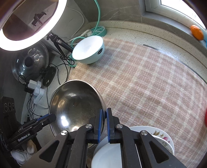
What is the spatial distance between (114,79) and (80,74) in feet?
0.42

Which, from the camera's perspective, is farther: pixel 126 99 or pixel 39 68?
pixel 39 68

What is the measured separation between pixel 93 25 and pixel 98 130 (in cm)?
57.6

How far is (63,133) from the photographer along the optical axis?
64 mm

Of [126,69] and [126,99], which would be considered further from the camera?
[126,69]

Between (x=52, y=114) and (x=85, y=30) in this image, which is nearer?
(x=52, y=114)

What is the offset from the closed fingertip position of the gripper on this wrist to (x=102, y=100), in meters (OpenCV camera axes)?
(-0.003, -0.018, 0.003)

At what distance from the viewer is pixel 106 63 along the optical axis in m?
0.25

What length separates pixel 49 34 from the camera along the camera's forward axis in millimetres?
193

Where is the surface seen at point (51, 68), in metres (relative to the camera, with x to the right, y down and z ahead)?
(-0.321, -0.133, 0.404)

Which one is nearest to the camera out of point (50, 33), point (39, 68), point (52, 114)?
point (52, 114)

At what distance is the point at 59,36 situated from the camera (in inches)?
12.92

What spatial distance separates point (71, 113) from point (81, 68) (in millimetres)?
169

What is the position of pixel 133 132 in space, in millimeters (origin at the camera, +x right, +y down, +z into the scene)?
(32, 46, 74)

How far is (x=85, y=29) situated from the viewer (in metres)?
0.41

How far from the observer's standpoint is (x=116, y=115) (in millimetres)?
191

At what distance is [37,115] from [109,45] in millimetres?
558

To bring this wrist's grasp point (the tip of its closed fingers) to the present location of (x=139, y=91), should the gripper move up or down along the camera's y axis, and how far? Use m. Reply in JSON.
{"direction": "up", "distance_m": 0.032}

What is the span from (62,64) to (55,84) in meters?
0.12

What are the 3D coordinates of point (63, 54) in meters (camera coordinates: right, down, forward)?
(-0.204, -0.179, 0.333)

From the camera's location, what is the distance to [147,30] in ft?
0.82

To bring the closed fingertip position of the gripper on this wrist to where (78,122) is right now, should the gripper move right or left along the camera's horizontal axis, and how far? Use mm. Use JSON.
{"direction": "left", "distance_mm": 57}

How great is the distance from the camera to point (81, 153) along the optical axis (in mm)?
43

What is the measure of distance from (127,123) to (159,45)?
1.065ft

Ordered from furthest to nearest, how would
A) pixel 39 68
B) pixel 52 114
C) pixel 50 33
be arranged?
pixel 39 68
pixel 50 33
pixel 52 114

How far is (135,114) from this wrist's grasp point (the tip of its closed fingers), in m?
0.09

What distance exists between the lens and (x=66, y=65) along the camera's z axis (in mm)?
374
